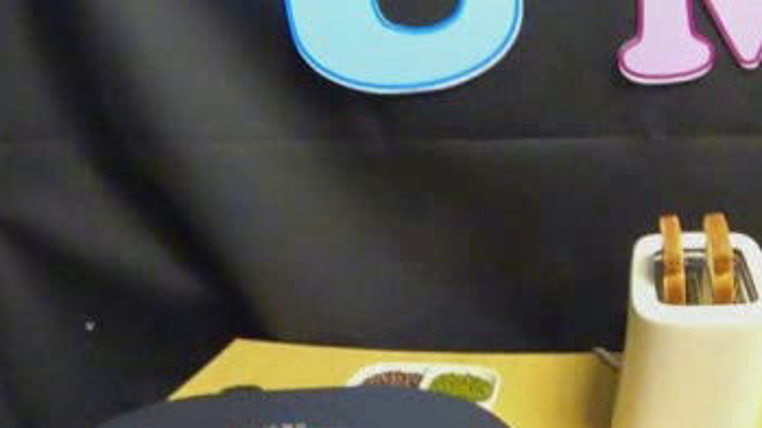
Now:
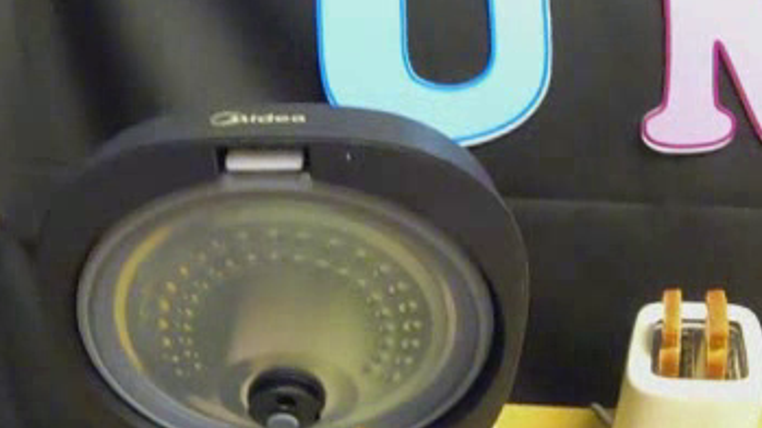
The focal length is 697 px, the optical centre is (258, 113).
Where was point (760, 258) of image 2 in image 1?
[754, 186]
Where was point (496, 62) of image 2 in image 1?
[467, 1]
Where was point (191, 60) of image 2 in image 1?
[155, 20]
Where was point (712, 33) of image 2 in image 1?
out of view
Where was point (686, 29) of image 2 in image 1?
out of view
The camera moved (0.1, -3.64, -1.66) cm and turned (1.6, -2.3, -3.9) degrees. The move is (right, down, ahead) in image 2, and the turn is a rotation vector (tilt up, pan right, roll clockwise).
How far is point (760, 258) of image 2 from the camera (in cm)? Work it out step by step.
In image 1: (754, 186)
Lens distortion: too large to triangulate
Depth ≈ 63.3 cm
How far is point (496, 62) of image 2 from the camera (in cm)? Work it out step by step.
In image 1: (467, 1)
Lens distortion: too large to triangulate
Depth ≈ 76.9 cm
